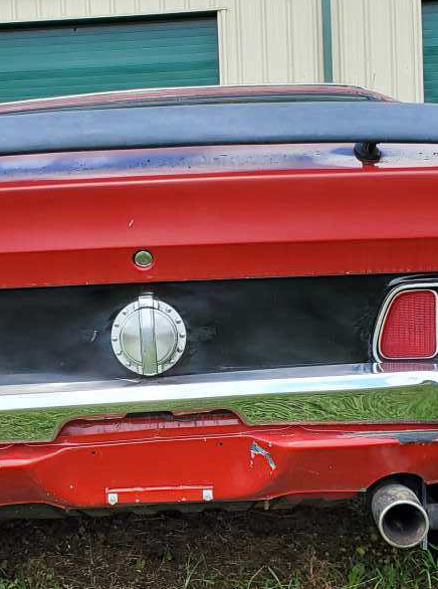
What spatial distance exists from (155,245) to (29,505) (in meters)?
0.63

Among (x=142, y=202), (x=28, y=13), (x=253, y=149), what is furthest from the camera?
(x=28, y=13)

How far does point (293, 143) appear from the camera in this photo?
1661 mm

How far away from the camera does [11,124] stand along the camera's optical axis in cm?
178

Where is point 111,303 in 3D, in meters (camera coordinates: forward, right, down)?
(1.75, -0.22, 0.02)

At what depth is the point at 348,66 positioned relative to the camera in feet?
32.2

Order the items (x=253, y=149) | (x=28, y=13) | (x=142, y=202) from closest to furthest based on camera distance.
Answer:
(x=142, y=202)
(x=253, y=149)
(x=28, y=13)

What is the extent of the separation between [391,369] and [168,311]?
1.49ft

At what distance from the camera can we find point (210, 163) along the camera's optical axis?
6.01 feet

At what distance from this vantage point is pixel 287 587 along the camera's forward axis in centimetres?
233

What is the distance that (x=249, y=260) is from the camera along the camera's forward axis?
5.57ft

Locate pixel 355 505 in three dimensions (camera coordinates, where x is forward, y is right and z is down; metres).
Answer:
(2.07, 0.31, 0.49)

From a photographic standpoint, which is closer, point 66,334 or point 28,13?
point 66,334

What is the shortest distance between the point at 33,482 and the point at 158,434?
0.87ft

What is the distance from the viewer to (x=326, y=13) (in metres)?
9.74

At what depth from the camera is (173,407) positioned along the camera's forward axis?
1674 millimetres

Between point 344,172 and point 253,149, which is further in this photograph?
point 253,149

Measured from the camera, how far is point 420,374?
1.73 m

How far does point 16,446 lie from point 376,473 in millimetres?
714

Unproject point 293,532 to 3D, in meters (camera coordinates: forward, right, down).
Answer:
(2.69, 0.22, 0.72)

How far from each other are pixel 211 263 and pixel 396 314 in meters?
0.39

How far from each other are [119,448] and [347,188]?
667mm
